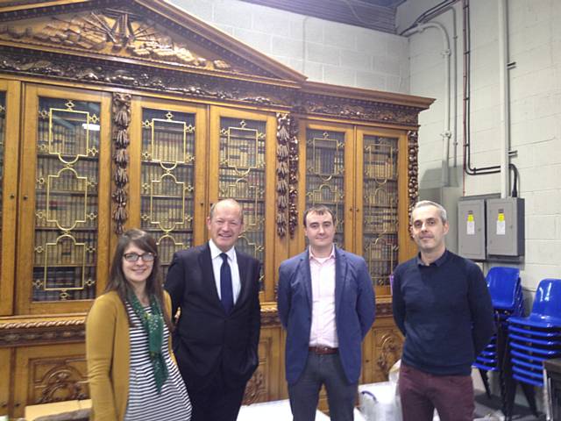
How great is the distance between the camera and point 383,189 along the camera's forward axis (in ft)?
12.6

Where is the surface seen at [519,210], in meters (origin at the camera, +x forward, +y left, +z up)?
(3.55, -1.85, 0.00)

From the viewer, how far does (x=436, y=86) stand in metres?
4.58

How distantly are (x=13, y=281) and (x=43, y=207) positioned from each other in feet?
1.56

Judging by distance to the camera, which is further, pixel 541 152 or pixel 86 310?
pixel 541 152

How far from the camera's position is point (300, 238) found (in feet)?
11.5

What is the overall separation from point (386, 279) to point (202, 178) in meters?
1.76

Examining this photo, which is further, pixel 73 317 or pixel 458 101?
pixel 458 101

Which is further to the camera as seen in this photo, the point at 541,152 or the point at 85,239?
the point at 541,152

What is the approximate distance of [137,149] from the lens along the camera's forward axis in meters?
3.07

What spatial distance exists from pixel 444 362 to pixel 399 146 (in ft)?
7.61

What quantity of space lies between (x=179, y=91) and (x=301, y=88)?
94 centimetres

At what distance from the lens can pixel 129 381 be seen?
1.58 meters

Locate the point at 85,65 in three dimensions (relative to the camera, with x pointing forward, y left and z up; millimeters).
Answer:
(2922, 1244, 925)

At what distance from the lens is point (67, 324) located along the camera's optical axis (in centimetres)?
277

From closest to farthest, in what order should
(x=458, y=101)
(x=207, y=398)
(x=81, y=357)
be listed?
(x=207, y=398), (x=81, y=357), (x=458, y=101)

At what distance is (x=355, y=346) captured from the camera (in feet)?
7.32

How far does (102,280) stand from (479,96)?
3464mm

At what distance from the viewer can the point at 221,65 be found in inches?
128

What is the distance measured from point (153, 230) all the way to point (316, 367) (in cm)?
151

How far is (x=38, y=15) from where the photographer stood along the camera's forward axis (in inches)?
111

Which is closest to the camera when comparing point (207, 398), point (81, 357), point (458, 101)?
point (207, 398)

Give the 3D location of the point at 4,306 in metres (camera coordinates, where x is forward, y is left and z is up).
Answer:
(2.71, 1.63, -0.57)
